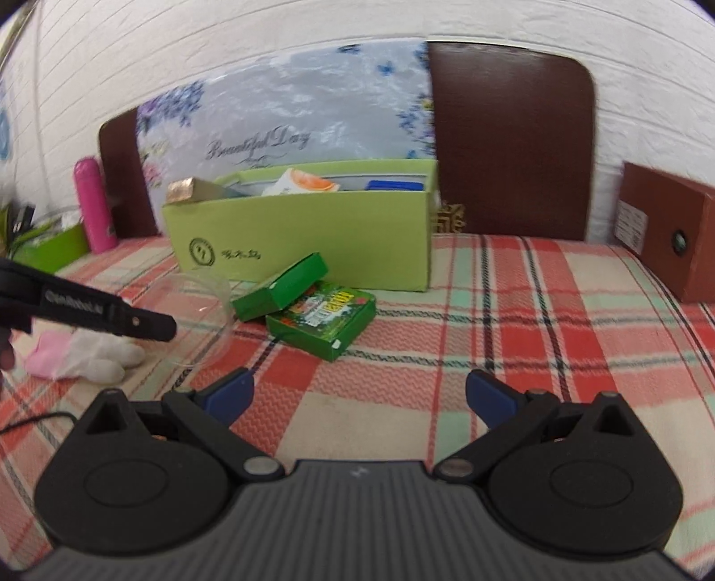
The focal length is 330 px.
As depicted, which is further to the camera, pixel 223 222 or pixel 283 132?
pixel 283 132

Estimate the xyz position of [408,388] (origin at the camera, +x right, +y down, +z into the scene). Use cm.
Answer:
(3.0, 6.0, 19.6)

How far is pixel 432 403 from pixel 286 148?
1.210ft

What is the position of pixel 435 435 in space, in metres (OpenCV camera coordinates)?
(0.042, 0.078, 0.164)

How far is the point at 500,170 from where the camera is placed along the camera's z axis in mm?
358

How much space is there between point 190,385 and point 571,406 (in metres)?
0.22

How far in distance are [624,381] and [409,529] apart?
0.705ft

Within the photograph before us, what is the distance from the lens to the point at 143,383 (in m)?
0.20

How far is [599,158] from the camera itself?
32.6cm

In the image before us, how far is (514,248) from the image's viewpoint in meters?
0.34

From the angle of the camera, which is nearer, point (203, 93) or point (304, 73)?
point (304, 73)

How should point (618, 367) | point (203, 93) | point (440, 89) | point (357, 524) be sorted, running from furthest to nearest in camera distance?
1. point (203, 93)
2. point (440, 89)
3. point (618, 367)
4. point (357, 524)

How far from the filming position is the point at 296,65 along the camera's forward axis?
1.149ft

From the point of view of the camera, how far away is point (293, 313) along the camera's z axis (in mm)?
241

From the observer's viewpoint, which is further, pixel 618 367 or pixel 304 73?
pixel 304 73

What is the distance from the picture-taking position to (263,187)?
436mm

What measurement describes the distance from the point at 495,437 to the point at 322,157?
1.322 ft

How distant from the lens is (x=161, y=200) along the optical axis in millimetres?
499

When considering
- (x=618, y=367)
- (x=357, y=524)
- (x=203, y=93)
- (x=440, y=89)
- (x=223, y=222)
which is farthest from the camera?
(x=203, y=93)

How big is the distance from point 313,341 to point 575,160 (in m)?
0.37

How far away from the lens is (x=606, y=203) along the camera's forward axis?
35.2 centimetres

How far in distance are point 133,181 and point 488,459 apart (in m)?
0.68

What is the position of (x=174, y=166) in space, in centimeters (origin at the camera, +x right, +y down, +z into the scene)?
(-30.2, -20.3, 45.9)
